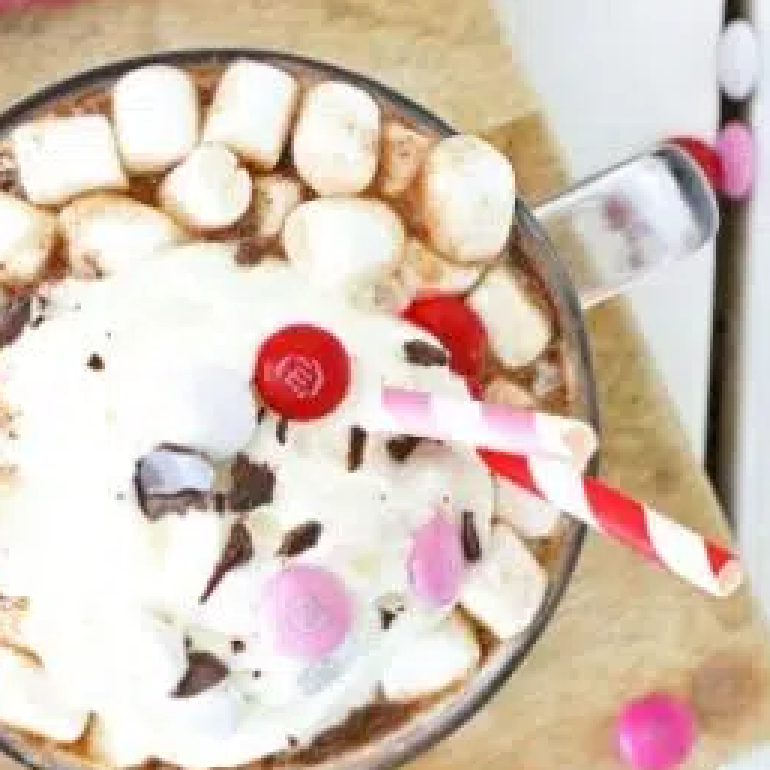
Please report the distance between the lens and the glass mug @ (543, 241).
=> ~59.6 cm
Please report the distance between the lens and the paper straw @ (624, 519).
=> ~55.0 cm
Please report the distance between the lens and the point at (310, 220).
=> ~58.2 cm
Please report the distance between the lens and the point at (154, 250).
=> ~58.2 cm
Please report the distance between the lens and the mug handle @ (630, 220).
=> ~60.6 cm
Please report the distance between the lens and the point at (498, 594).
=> ~59.0 cm
